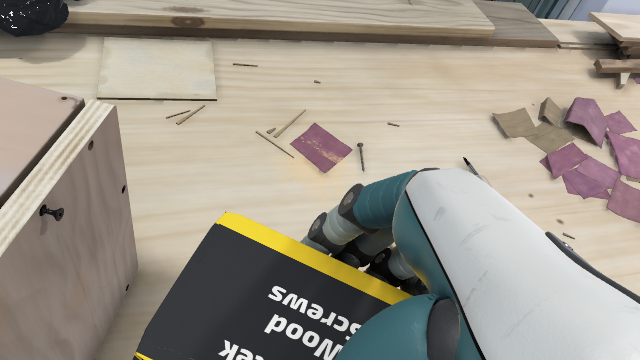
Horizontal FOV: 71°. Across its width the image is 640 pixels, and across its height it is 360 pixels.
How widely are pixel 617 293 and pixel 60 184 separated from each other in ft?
0.841

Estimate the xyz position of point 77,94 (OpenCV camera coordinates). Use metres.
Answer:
(-0.314, -0.111, 0.581)

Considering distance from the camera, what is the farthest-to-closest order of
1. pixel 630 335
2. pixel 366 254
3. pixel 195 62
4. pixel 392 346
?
pixel 195 62 > pixel 366 254 > pixel 392 346 > pixel 630 335

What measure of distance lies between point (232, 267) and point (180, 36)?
2.029ft

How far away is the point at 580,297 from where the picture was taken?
0.078 metres

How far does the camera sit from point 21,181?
244 mm

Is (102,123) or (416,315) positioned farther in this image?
(102,123)

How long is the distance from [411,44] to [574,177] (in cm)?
36.9

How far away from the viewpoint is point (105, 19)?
25.51 inches

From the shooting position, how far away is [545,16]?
3.880ft

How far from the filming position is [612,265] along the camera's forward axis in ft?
1.877

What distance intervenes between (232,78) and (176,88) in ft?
0.283

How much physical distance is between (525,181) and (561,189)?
0.056 meters

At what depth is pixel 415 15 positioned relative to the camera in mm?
833

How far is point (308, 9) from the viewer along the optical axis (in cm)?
76.6

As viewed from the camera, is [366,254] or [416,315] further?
[366,254]

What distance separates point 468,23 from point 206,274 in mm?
826

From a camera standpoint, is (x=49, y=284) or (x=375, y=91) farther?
(x=375, y=91)

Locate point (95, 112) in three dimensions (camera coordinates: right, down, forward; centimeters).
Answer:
(-14.0, -4.2, 28.0)

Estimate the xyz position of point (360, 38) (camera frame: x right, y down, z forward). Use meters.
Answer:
(0.072, -0.253, 0.803)

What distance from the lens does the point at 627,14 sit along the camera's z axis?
1082 millimetres

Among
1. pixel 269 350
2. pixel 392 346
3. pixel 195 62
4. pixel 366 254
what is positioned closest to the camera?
pixel 392 346

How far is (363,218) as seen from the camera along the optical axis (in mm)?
172
